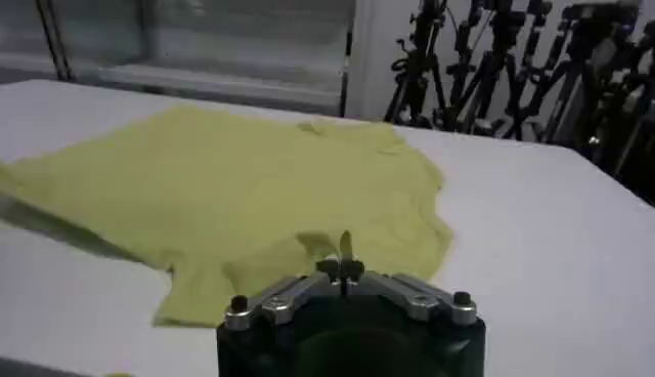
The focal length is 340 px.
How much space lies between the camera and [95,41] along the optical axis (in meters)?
1.234

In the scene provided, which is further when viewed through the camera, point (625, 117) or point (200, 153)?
point (625, 117)

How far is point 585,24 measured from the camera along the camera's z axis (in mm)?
1085

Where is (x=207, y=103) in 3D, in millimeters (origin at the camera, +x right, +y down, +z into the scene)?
(-267, -194, 724)

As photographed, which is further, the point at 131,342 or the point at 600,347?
the point at 600,347

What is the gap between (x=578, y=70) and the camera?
1142 millimetres

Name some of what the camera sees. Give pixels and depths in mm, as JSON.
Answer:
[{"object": "shirt", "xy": [246, 194], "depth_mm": 402}]

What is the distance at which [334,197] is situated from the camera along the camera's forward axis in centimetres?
41.7

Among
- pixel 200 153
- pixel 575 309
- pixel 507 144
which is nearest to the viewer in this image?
pixel 575 309

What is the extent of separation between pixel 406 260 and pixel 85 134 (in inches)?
20.32

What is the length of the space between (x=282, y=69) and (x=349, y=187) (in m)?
1.176

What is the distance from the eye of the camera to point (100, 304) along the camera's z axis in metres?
0.246

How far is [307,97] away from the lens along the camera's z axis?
1.151 metres

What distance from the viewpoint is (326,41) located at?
1.405 m

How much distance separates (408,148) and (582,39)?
3.200 feet

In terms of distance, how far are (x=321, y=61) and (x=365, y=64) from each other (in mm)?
216

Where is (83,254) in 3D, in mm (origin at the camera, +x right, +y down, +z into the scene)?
(-215, 51, 290)

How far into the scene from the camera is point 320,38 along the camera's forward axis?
1403 mm
